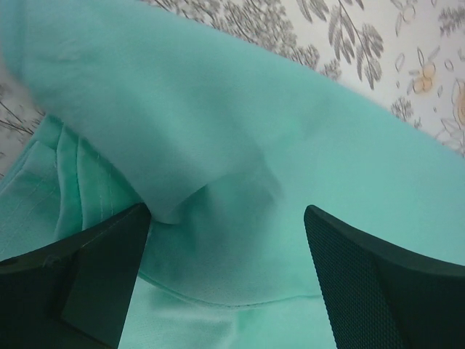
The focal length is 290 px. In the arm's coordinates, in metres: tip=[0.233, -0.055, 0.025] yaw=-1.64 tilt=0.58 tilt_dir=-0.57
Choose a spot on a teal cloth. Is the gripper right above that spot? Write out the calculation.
Teal cloth: pixel (176, 116)
Spot straight below the gripper: (216, 198)
Error right in the image ≈ -0.019 m
Error up in the image ≈ 0.048 m
Image right, in the arm's axes = (cos(yaw), sin(yaw)) = (cos(-1.64), sin(-1.64)) = (-0.069, -0.998)
Image up, in the arm's axes = (-sin(yaw), cos(yaw)) = (0.998, -0.069)
Move = error right × image right + error up × image up = -0.019 × (-0.069, -0.998) + 0.048 × (0.998, -0.069) = (0.049, 0.016) m
Goal = tip + move = (0.233, -0.055) + (0.049, 0.016) = (0.282, -0.039) m
Distance to move = √(0.049² + 0.016²) = 0.052 m
Lined up (within 0.02 m)? 0.052 ≥ 0.02, so no
